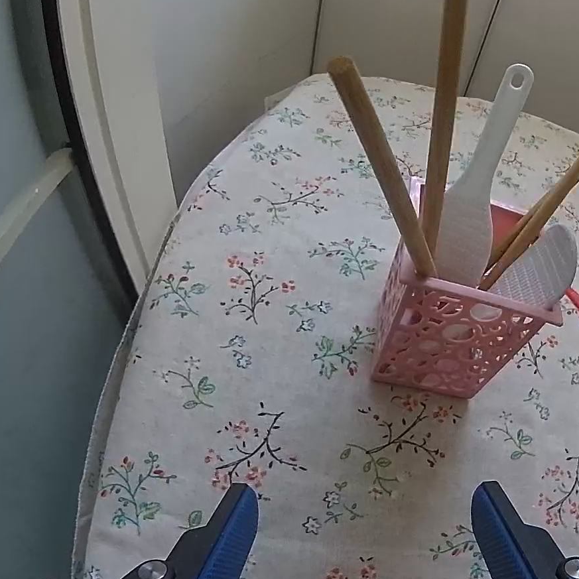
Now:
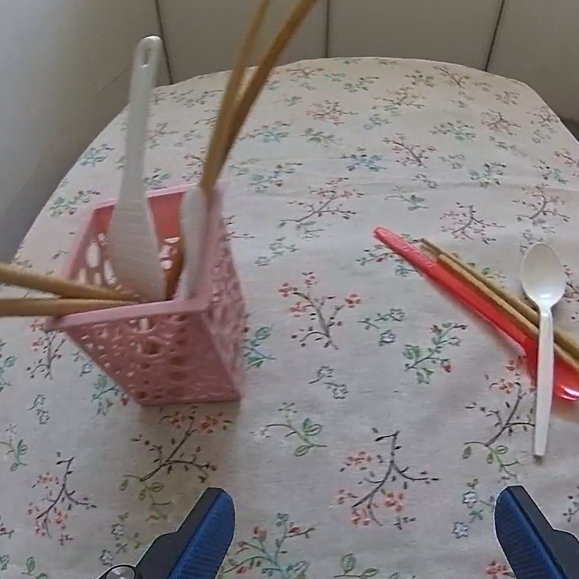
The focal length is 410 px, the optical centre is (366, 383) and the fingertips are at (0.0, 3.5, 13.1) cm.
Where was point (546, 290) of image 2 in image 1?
out of view
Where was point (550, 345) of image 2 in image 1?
out of view
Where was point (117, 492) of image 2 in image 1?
[337, 459]
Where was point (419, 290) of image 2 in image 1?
out of view
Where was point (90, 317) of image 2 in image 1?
[449, 287]
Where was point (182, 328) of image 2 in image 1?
[514, 329]
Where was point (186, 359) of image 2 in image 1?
[480, 355]
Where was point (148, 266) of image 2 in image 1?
[471, 259]
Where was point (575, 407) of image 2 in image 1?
out of view
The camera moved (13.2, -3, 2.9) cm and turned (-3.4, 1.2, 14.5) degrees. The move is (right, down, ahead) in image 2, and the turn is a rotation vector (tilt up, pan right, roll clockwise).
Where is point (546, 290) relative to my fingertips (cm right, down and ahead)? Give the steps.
Same point in image 1: out of view, so can't triangulate
Estimated depth ≈ 27.3 cm
Right of the camera ≈ 13.2 cm
Down from the camera ≈ -6.8 cm
Offset = (right, down, depth) − fingertips = (13.2, -6.8, 27.3) − (0.0, 3.5, 13.1) = (13.2, -10.3, 14.2) cm
Would the fingertips close on that exact spot? no
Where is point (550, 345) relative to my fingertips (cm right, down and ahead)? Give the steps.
Same point in image 1: out of view, so can't triangulate
Estimated depth ≈ 24.9 cm
Right of the camera ≈ 12.0 cm
Down from the camera ≈ -2.5 cm
Offset = (right, down, depth) − fingertips = (12.0, -2.5, 24.9) − (0.0, 3.5, 13.1) = (12.0, -6.0, 11.8) cm
Would the fingertips close on that exact spot? no
